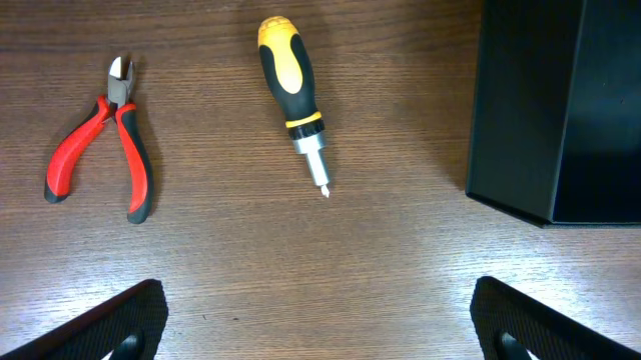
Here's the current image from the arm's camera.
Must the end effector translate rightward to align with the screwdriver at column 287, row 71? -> Nope.
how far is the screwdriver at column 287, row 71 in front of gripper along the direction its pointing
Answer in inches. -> Approximately 5.2 inches.
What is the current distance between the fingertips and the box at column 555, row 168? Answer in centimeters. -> It measures 13.6 centimeters.
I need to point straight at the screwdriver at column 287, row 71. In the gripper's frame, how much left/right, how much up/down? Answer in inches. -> Move the gripper 0.8 inches to the left and 1.8 inches up.
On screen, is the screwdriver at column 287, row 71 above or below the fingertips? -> The screwdriver at column 287, row 71 appears above the fingertips in the picture.
